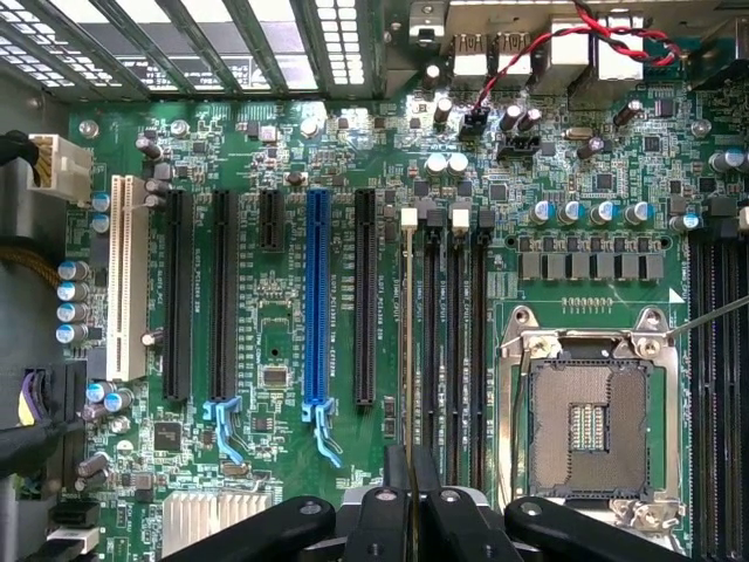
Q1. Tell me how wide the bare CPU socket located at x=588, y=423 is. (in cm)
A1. approx. 5.0 centimeters

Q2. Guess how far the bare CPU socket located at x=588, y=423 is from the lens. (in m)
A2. approx. 0.197 meters

